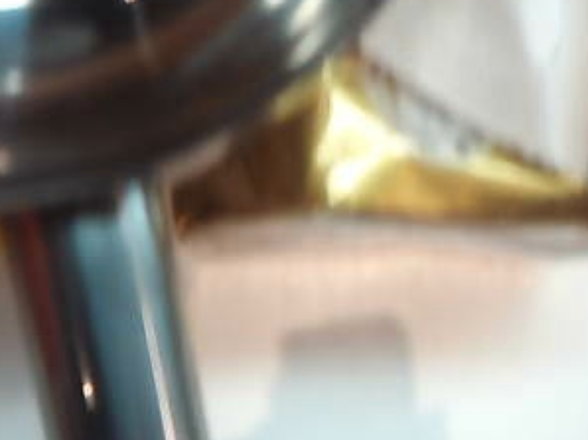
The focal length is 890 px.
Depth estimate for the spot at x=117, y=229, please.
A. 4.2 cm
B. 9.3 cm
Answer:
B
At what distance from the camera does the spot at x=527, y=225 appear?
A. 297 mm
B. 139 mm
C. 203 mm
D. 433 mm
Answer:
B
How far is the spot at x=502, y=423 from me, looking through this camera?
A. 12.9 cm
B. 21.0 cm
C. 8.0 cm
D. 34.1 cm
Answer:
B
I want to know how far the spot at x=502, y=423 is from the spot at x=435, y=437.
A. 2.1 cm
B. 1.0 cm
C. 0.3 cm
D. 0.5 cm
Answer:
A
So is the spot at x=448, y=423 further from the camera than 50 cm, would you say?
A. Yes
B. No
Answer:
B
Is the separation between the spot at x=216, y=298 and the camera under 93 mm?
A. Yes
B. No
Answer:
B
